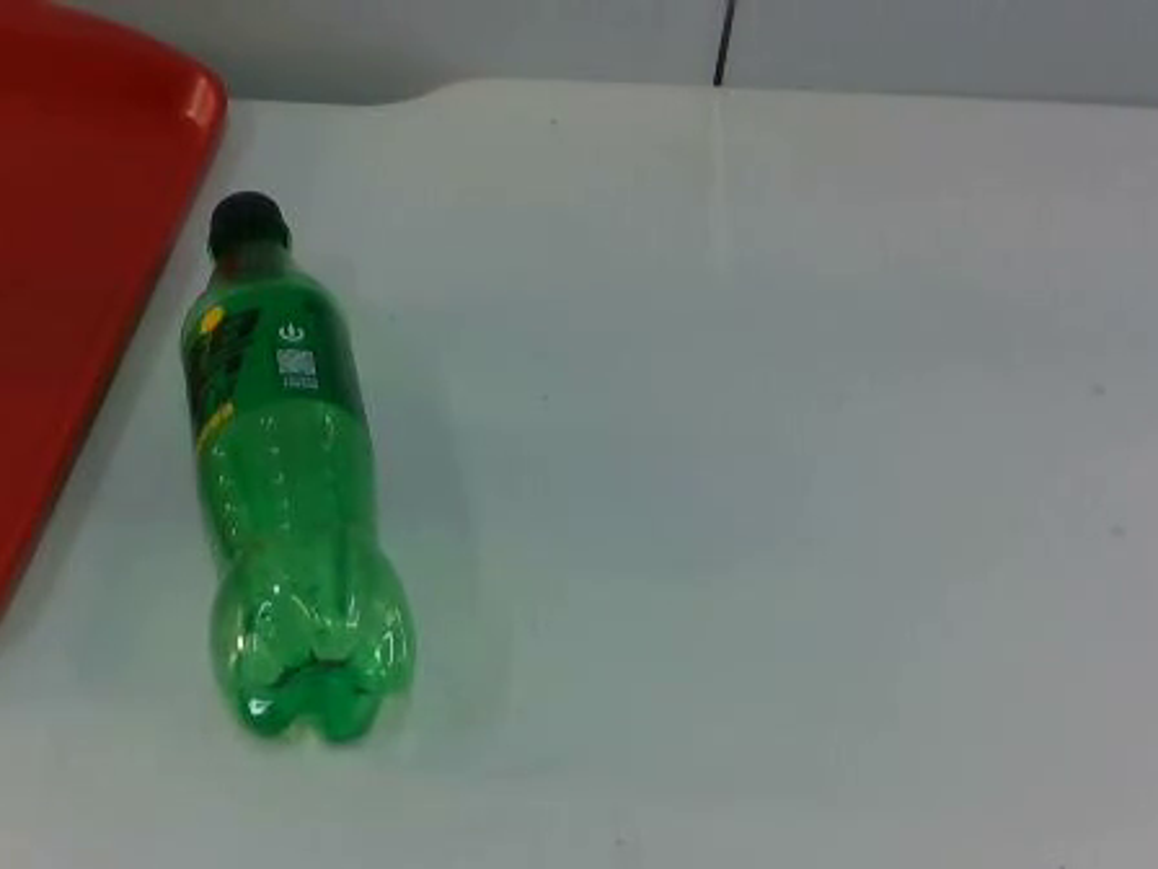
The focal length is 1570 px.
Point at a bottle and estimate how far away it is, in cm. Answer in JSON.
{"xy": [314, 627], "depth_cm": 45.8}
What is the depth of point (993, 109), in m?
0.713
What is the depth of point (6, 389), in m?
0.592
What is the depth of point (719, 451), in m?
0.571
